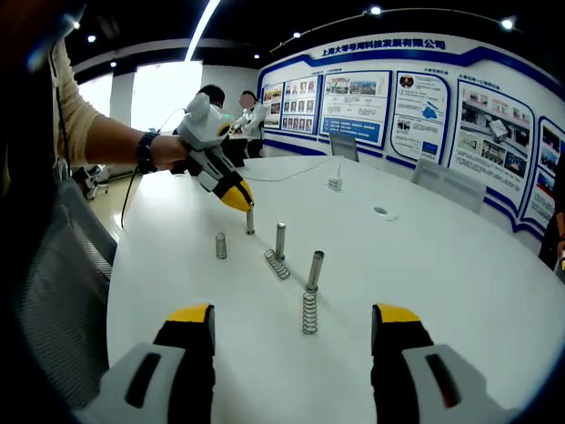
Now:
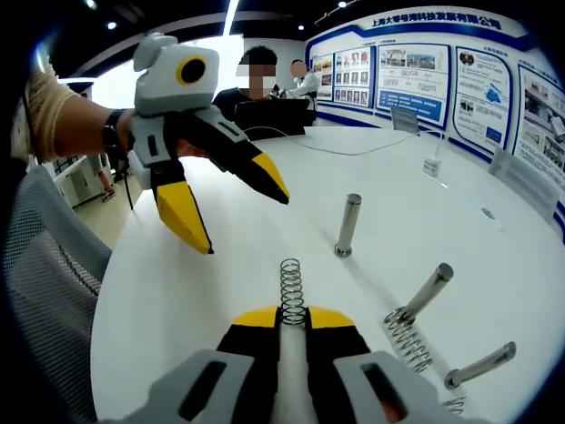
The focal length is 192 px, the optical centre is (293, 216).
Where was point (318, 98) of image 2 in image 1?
[267, 126]
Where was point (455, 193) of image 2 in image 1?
[351, 200]
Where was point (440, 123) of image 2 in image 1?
[378, 143]
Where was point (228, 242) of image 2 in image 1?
[192, 231]
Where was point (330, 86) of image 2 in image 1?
[278, 115]
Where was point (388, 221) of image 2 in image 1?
[282, 219]
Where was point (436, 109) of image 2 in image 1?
[374, 131]
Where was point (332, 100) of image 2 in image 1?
[279, 128]
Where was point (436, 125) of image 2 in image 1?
[374, 145]
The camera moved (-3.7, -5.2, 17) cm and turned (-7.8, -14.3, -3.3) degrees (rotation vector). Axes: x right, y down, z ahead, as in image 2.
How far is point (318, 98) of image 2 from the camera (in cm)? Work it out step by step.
Same point in image 1: (267, 126)
Lens distortion: too large to triangulate
Depth ≈ 355.6 cm
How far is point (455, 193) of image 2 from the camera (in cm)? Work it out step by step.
Same point in image 1: (351, 200)
Lens distortion: too large to triangulate
Depth ≈ 28.3 cm
